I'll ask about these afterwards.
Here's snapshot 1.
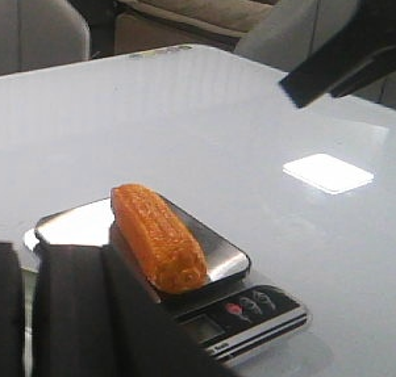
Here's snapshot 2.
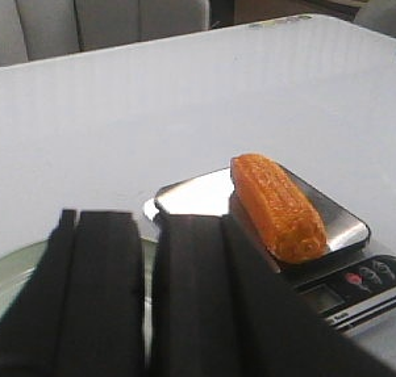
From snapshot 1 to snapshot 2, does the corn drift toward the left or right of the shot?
Right
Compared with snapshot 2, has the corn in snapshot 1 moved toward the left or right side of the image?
Left
